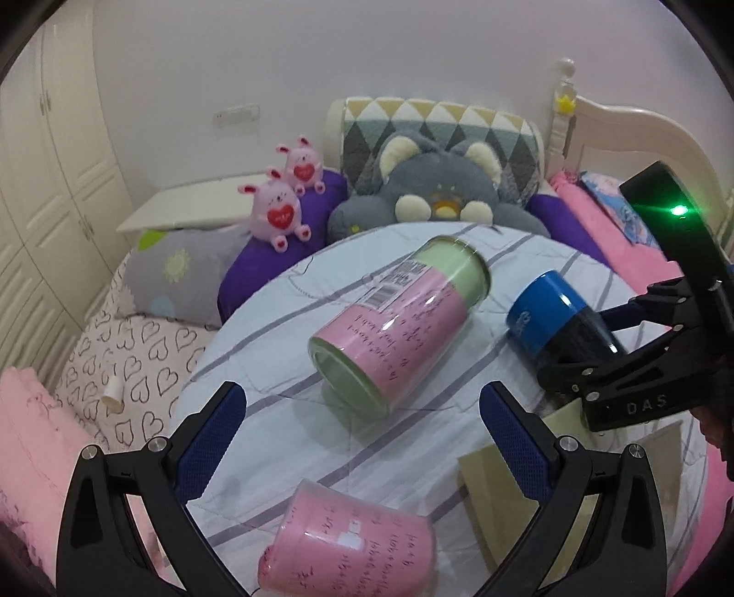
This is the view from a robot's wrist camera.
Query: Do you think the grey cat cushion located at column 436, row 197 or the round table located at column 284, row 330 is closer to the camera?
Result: The round table.
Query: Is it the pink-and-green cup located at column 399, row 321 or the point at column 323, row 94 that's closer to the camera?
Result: The pink-and-green cup located at column 399, row 321.
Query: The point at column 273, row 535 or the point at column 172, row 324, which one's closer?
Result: The point at column 273, row 535.
